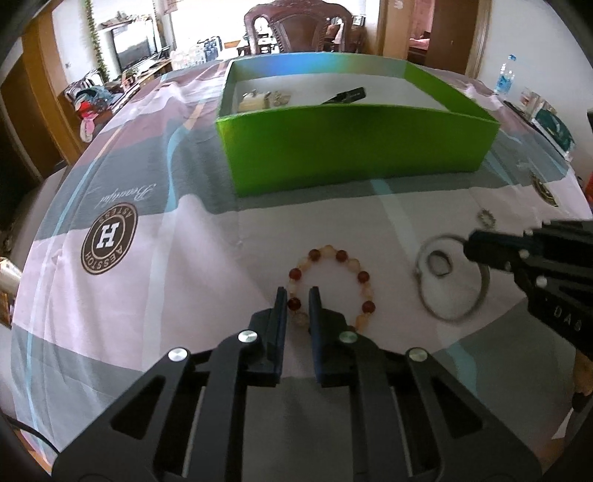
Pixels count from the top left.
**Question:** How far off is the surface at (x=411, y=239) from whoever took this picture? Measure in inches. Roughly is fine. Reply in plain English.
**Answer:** 6 inches from the camera.

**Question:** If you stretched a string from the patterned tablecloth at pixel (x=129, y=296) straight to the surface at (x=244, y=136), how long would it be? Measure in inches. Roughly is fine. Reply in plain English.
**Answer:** Just about 6 inches.

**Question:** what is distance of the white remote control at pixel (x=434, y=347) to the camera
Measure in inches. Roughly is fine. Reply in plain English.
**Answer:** There isn't a white remote control in this view.

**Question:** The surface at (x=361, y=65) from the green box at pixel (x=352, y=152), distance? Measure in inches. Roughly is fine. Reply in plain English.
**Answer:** I get 9 inches.

